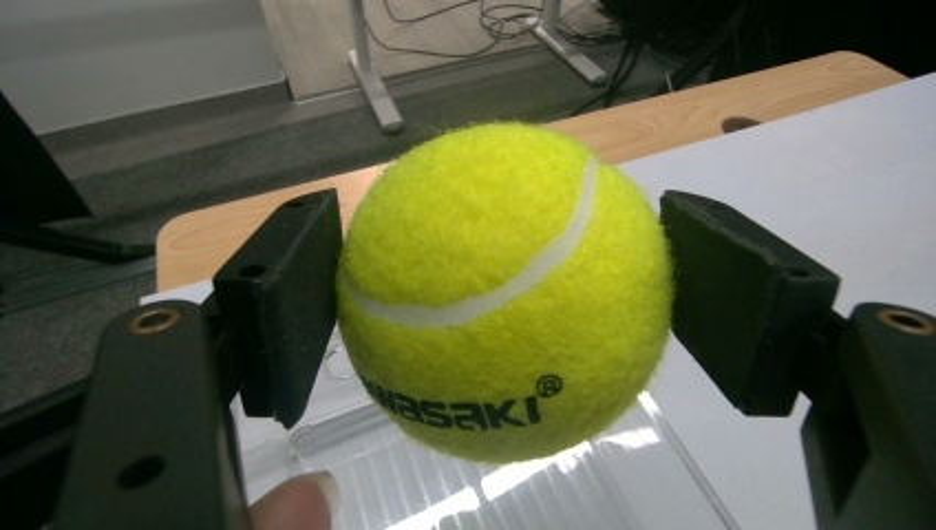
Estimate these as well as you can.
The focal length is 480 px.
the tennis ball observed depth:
6 cm
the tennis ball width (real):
6 cm
